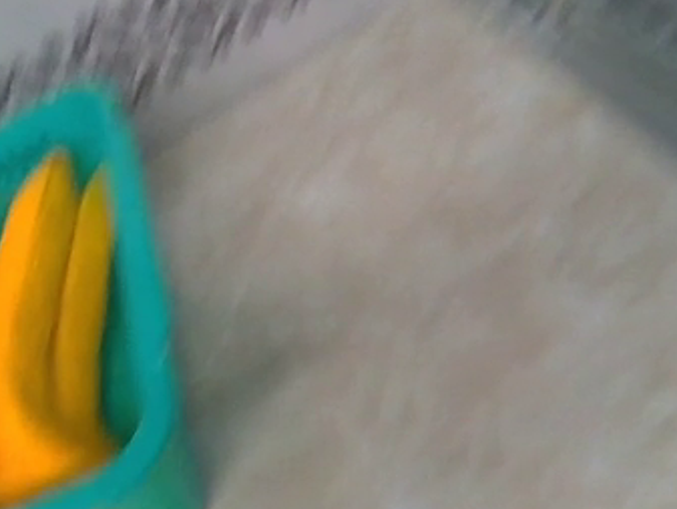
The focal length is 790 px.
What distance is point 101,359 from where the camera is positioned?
1.334 feet

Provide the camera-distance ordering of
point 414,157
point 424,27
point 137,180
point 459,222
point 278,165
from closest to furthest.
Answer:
point 137,180, point 459,222, point 414,157, point 278,165, point 424,27

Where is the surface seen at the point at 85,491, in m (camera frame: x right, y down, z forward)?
(-0.084, 0.079, 0.249)

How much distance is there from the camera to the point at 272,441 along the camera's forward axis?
0.36 metres

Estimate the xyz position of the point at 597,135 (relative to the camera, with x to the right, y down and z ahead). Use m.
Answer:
(0.127, -0.058, 0.426)

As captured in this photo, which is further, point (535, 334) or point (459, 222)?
point (459, 222)

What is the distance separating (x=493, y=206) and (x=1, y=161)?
0.27 meters

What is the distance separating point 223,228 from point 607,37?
9.98 inches

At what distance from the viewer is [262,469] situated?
357 millimetres

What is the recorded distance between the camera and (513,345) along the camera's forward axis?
14.20 inches

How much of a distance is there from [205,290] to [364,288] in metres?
0.09

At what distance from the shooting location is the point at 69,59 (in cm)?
49.2

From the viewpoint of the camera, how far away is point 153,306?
295 millimetres

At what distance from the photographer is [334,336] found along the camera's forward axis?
39.5 centimetres

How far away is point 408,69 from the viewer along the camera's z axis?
20.14 inches

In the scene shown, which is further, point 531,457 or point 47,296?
point 47,296

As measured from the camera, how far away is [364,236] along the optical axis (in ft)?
1.42

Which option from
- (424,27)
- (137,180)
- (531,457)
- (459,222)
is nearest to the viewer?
(531,457)

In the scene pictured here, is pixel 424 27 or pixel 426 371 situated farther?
pixel 424 27

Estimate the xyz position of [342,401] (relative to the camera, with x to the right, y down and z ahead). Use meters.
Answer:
(0.002, 0.068, 0.369)

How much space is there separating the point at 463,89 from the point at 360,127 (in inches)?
2.42

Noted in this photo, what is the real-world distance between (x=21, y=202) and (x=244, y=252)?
4.99 inches

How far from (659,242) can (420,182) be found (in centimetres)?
12.5
